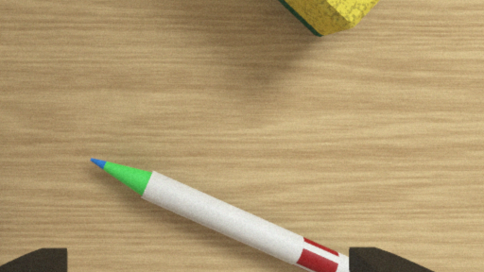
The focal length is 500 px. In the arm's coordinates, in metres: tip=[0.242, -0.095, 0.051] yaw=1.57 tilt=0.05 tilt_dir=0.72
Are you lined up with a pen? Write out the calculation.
Pen: pixel (233, 222)
Going straight down, the gripper lands at: (202, 232)
Gap right in the picture: about 0.011 m
Gap up in the picture: about 0.007 m
Picture right, in the arm's axes = (cos(yaw), sin(yaw)) = (cos(1.57), sin(1.57)) = (0.001, 1.000)
Picture up, in the arm's axes = (-sin(yaw), cos(yaw)) = (-1.000, 0.001)
Move = gap right * picture right + gap up * picture up = 0.011 * (0.001, 1.000) + 0.007 * (-1.000, 0.001) = (-0.007, 0.011) m
Target = tip + move = (0.242, -0.095) + (-0.007, 0.011) = (0.235, -0.084) m
Distance to move = sqrt((-0.007)^2 + 0.011^2) = 0.013 m
Lined up (within 0.02 m)? 0.013 < 0.02, so yes
